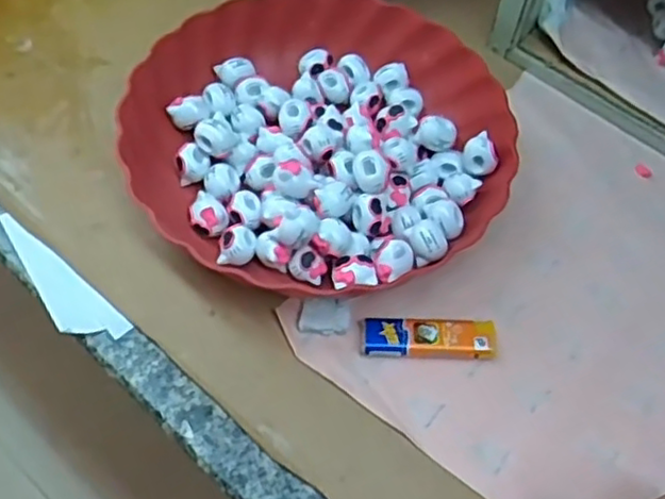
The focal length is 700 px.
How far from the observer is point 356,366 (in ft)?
1.33

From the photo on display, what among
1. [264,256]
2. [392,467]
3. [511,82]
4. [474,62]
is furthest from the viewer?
[511,82]

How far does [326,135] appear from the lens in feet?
1.43

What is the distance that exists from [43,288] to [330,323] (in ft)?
0.57

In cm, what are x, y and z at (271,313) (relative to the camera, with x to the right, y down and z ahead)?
(-3.6, 3.8, 41.8)

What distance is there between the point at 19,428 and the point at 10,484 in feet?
0.28

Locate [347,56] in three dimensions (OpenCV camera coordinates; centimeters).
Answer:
(1.1, -14.1, 51.2)

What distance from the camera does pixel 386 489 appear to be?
1.217 ft

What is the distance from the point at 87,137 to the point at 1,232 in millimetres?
86

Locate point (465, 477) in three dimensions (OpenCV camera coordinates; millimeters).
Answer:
(73, 124, 375)

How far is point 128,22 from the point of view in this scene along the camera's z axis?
0.55 metres

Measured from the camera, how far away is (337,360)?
407mm

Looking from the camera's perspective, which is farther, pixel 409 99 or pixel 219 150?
pixel 409 99

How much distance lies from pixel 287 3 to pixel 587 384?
334mm

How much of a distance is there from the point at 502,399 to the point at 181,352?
0.617ft

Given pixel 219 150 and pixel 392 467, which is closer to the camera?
pixel 392 467

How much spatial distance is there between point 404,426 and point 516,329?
0.298ft

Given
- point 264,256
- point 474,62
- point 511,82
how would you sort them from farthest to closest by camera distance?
point 511,82 → point 474,62 → point 264,256

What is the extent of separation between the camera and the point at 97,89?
51.4 centimetres

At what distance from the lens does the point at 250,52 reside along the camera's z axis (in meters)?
0.52

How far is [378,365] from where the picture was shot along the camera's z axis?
0.41 metres

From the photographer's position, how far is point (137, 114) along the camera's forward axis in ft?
1.46

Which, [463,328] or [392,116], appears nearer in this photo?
[463,328]
